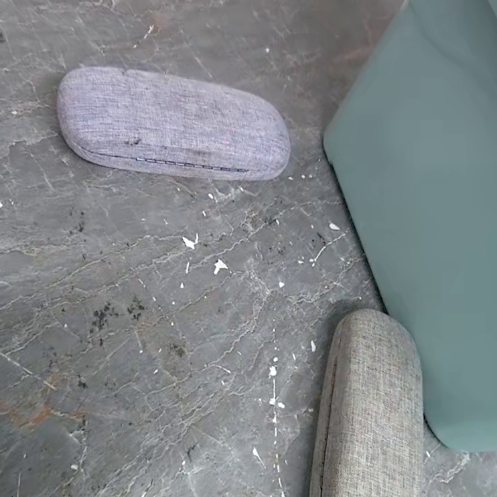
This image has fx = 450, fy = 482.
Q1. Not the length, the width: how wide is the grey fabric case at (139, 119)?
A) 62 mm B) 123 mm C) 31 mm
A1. A

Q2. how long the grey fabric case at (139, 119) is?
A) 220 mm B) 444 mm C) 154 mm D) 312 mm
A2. C

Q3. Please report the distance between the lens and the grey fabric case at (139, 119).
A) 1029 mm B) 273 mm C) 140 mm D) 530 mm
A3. B

